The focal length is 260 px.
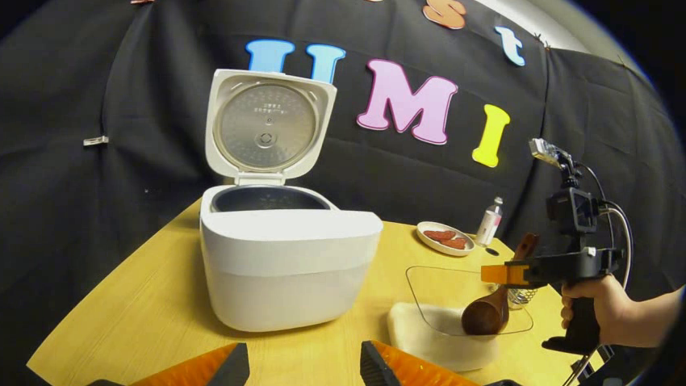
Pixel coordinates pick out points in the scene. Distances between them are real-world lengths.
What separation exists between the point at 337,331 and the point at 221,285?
0.637ft

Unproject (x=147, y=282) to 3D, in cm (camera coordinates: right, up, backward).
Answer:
(-32.8, -16.2, -31.9)

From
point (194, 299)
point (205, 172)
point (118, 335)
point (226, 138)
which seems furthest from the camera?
point (205, 172)

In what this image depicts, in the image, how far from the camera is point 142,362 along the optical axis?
17.0 cm

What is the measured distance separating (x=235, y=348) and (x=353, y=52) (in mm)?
932

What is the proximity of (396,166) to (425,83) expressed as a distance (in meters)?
0.375

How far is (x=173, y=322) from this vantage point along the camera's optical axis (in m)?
0.257

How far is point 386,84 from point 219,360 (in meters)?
0.924

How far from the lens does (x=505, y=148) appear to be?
0.942 m

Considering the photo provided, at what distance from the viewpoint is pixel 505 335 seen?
34.3 centimetres

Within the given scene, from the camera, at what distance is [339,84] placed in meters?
0.803

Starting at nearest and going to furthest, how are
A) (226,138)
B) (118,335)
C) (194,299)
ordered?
(118,335) → (194,299) → (226,138)

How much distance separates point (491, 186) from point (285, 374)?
1.069 meters

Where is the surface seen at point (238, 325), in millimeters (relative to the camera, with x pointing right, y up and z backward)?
(-129, -190, -266)

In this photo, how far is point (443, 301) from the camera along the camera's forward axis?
44.5 centimetres

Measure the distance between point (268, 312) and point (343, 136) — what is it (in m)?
0.705

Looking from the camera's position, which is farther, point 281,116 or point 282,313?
point 281,116

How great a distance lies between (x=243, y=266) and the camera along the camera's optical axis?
242mm

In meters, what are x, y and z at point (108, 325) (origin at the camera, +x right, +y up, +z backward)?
(-0.319, -0.196, -0.197)

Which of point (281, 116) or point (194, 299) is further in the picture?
point (281, 116)

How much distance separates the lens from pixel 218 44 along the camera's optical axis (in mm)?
675

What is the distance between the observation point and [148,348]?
195mm

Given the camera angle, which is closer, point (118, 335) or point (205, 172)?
point (118, 335)
